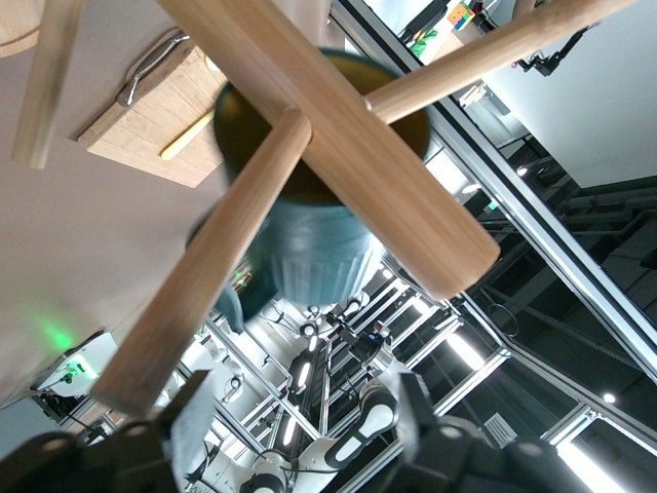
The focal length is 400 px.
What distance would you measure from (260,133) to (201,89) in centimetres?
41.8

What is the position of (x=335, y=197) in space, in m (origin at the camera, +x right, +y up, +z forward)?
(0.001, 0.017, 0.128)

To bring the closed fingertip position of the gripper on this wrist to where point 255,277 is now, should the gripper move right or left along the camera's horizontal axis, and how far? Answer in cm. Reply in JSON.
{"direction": "left", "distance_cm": 2.6}

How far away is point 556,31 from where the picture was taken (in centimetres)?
11.1

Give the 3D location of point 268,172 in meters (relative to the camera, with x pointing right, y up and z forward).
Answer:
(-0.015, 0.018, 0.091)

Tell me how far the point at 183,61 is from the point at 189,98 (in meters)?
0.07

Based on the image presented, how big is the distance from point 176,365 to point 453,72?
0.333 ft

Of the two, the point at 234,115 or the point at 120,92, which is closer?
the point at 234,115

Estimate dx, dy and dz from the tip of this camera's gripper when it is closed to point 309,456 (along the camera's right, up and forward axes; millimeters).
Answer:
(-53, -520, 956)

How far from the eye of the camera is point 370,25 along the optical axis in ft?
1.86

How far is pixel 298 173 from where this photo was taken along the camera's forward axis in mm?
127

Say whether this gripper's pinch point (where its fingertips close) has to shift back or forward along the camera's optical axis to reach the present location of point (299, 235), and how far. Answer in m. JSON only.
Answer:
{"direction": "back", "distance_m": 0.021}

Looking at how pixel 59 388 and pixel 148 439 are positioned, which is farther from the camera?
pixel 59 388

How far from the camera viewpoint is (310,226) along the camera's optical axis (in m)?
0.14

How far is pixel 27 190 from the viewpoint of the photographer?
414mm

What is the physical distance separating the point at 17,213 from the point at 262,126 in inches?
17.69

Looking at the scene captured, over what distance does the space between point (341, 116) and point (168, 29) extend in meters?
0.37

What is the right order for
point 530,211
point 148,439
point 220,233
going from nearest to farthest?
point 220,233 < point 148,439 < point 530,211

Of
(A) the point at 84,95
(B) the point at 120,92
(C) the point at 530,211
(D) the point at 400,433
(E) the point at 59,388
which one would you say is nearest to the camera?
(D) the point at 400,433

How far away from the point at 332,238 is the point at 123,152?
417 mm

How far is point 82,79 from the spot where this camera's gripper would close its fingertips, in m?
0.36

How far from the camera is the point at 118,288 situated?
0.92m

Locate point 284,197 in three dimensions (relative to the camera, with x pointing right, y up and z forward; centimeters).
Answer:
(-1.5, 1.7, 12.9)

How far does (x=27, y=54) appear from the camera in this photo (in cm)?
29.6

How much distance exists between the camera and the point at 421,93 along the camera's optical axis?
0.11 m

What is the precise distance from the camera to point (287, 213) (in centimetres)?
13.3

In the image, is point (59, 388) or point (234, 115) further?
point (59, 388)
